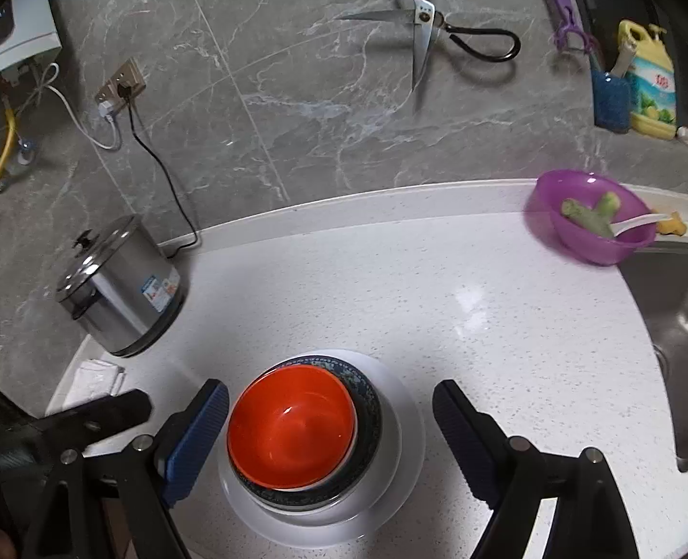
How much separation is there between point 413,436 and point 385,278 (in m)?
0.23

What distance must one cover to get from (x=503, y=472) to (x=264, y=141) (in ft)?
1.74

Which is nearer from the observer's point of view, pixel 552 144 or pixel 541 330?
pixel 541 330

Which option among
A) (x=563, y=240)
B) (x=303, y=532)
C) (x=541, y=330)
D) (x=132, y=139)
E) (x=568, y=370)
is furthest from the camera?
(x=132, y=139)

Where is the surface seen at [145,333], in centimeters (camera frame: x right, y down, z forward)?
(-35.5, 9.1, 43.5)

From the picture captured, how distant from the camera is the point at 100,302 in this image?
366mm

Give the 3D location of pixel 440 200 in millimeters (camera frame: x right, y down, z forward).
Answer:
(163, -134, 467)

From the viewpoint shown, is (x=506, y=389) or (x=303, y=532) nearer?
(x=303, y=532)

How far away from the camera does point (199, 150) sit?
0.49 m

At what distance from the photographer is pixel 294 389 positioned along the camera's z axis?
0.810 feet

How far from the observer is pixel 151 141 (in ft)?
1.56

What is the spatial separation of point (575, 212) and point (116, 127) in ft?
2.81

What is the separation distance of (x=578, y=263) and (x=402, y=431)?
0.34 m

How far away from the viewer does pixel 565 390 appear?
0.22 meters

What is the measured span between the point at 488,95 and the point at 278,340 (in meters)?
0.47

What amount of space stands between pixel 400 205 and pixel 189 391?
0.45 meters

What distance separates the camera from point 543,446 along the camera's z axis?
191 millimetres

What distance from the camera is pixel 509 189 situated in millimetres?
419

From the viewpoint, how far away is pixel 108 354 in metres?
0.48

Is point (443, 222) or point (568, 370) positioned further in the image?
point (443, 222)

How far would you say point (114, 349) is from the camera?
1.378ft

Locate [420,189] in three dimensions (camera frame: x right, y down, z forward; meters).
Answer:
(0.127, -0.150, 0.466)

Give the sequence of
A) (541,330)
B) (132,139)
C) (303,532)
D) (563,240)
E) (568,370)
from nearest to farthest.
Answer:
1. (303,532)
2. (568,370)
3. (541,330)
4. (563,240)
5. (132,139)
